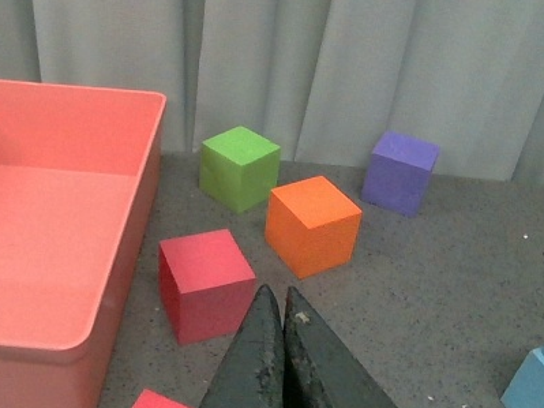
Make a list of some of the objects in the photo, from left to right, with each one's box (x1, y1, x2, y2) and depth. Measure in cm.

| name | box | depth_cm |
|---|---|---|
| pink cube | [160, 229, 256, 345] | 39.8 |
| green cube | [199, 127, 281, 213] | 53.9 |
| orange cube | [265, 176, 363, 278] | 46.5 |
| purple cube | [361, 131, 439, 217] | 56.8 |

